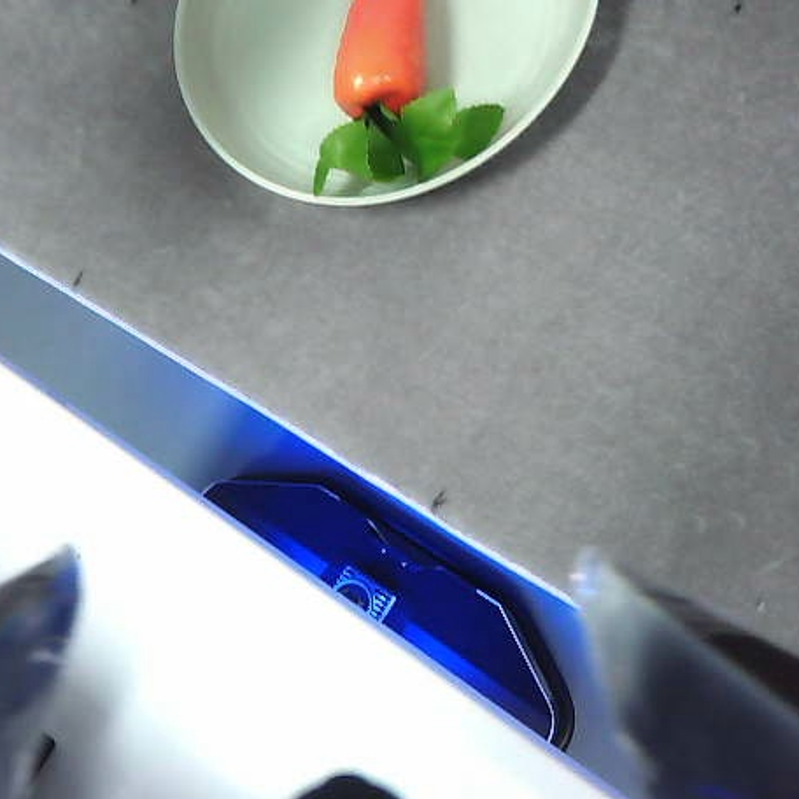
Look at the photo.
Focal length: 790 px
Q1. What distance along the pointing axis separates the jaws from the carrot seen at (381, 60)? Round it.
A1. 26 cm

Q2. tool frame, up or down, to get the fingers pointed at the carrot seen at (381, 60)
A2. Up

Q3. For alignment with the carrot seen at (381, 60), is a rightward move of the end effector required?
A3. Yes

